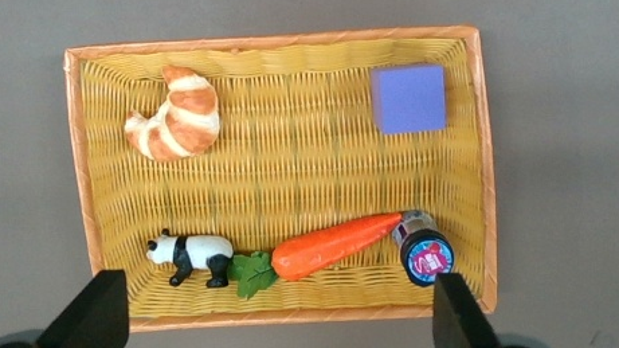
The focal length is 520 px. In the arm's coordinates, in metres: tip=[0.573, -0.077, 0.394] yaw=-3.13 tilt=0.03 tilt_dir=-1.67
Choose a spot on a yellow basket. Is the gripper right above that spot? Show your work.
Yellow basket: at (301, 161)
Spot straight below the gripper: (303, 144)
Error right in the picture ≈ -0.002 m
Error up in the picture ≈ -0.018 m
Picture right, in the arm's axes = (cos(yaw), sin(yaw)) = (cos(-3.13), sin(-3.13)) = (-1.000, -0.012)
Picture up, in the arm's axes = (-sin(yaw), cos(yaw)) = (0.012, -1.000)
Move = error right × picture right + error up × picture up = -0.002 × (-1.000, -0.012) + (-0.018) × (0.012, -1.000) = (0.002, 0.018) m
Goal = tip + move = (0.573, -0.077) + (0.002, 0.018) = (0.575, -0.059) m
Length of the move = √(0.002² + 0.018²) = 0.018 m
Lined up (within 0.02 m)? 0.018 < 0.02, so yes
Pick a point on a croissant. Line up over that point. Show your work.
Croissant: at (181, 131)
Spot straight below the gripper: (303, 144)
Error right in the picture ≈ -0.117 m
Error up in the picture ≈ 0.022 m
Picture right, in the arm's axes = (cos(yaw), sin(yaw)) = (cos(-3.13), sin(-3.13)) = (-1.000, -0.012)
Picture up, in the arm's axes = (-sin(yaw), cos(yaw)) = (0.012, -1.000)
Move = error right × picture right + error up × picture up = -0.117 × (-1.000, -0.012) + 0.022 × (0.012, -1.000) = (0.117, -0.021) m
Goal = tip + move = (0.573, -0.077) + (0.117, -0.021) = (0.690, -0.098) m
Length of the move = √(0.117² + (-0.021)²) = 0.119 m
Already lined up (within 0.02 m)? 0.119 ≥ 0.02, so no
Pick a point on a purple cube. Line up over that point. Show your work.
Purple cube: at (408, 94)
Spot straight below the gripper: (303, 144)
Error right in the picture ≈ 0.102 m
Error up in the picture ≈ 0.054 m
Picture right, in the arm's axes = (cos(yaw), sin(yaw)) = (cos(-3.13), sin(-3.13)) = (-1.000, -0.012)
Picture up, in the arm's axes = (-sin(yaw), cos(yaw)) = (0.012, -1.000)
Move = error right × picture right + error up × picture up = 0.102 × (-1.000, -0.012) + 0.054 × (0.012, -1.000) = (-0.101, -0.055) m
Goal = tip + move = (0.573, -0.077) + (-0.101, -0.055) = (0.472, -0.132) m
Length of the move = √((-0.101)² + (-0.055)²) = 0.115 m
Already lined up (within 0.02 m)? 0.115 ≥ 0.02, so no
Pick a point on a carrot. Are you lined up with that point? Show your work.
Carrot: at (301, 255)
Spot straight below the gripper: (303, 144)
Error right in the picture ≈ -0.003 m
Error up in the picture ≈ -0.111 m
Picture right, in the arm's axes = (cos(yaw), sin(yaw)) = (cos(-3.13), sin(-3.13)) = (-1.000, -0.012)
Picture up, in the arm's axes = (-sin(yaw), cos(yaw)) = (0.012, -1.000)
Move = error right × picture right + error up × picture up = -0.003 × (-1.000, -0.012) + (-0.111) × (0.012, -1.000) = (0.002, 0.111) m
Goal = tip + move = (0.573, -0.077) + (0.002, 0.111) = (0.575, 0.034) m
Length of the move = √(0.002² + 0.111²) = 0.111 m
Lined up (within 0.02 m)? 0.111 ≥ 0.02, so no
